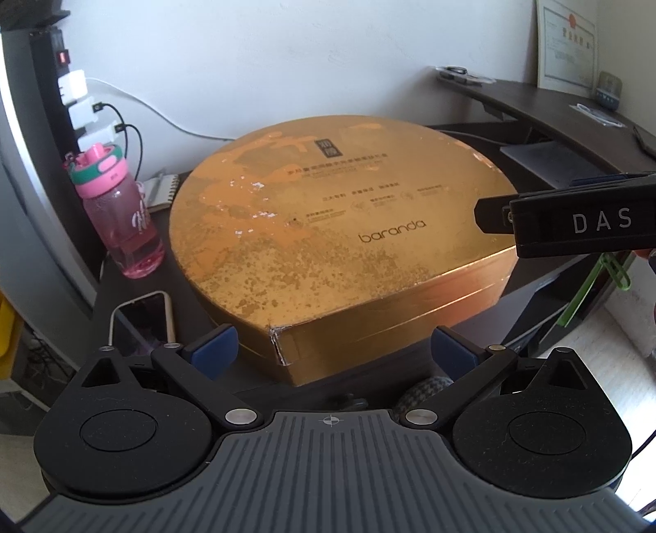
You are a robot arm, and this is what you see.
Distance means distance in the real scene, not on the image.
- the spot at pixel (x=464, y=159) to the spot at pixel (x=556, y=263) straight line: 18.4 cm
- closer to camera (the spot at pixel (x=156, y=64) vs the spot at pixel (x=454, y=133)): the spot at pixel (x=156, y=64)
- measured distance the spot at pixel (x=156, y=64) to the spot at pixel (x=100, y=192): 30.4 cm
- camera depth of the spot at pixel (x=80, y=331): 40.9 cm
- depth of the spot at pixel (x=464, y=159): 32.2 cm
